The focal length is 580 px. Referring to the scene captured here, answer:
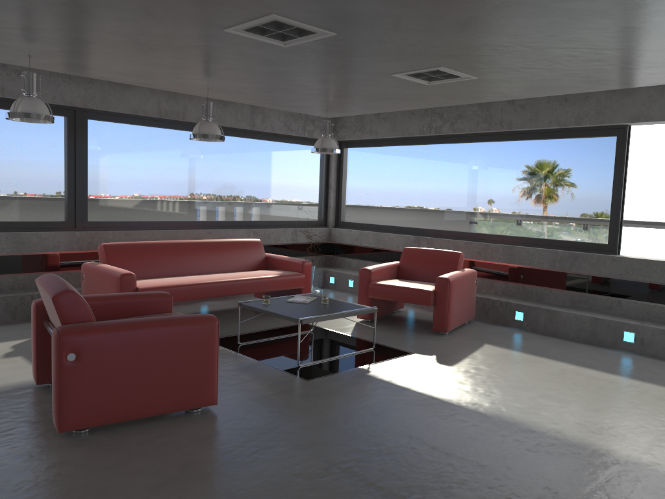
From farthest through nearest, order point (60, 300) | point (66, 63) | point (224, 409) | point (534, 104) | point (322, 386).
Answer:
point (534, 104), point (66, 63), point (322, 386), point (224, 409), point (60, 300)

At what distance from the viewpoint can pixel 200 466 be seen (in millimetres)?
3205

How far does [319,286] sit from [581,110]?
4.72m

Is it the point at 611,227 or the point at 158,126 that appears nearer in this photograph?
the point at 611,227

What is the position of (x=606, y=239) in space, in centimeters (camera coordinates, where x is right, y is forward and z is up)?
(325, 682, 12)

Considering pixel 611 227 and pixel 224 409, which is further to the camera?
pixel 611 227

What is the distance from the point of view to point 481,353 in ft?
19.0

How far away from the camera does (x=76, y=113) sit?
6.95 metres

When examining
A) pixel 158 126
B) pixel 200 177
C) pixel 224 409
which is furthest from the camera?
pixel 200 177

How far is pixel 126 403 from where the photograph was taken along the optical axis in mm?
3650

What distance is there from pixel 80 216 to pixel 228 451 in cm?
473

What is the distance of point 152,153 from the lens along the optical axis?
7.75m

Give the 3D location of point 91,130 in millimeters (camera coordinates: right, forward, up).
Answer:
(-2993, 7163, 1474)

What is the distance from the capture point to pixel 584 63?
4.56 m

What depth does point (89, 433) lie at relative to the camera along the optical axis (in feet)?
11.7

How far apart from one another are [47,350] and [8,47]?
100 inches

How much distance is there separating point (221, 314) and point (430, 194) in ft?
11.8

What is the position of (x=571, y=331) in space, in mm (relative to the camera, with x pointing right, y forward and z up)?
(2731, 6590, -940)

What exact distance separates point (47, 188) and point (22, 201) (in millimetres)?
314

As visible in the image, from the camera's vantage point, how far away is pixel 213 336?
155 inches

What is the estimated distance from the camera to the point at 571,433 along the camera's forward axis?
3.87 metres

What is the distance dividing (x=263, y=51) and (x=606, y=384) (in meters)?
4.00

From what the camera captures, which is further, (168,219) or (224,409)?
(168,219)
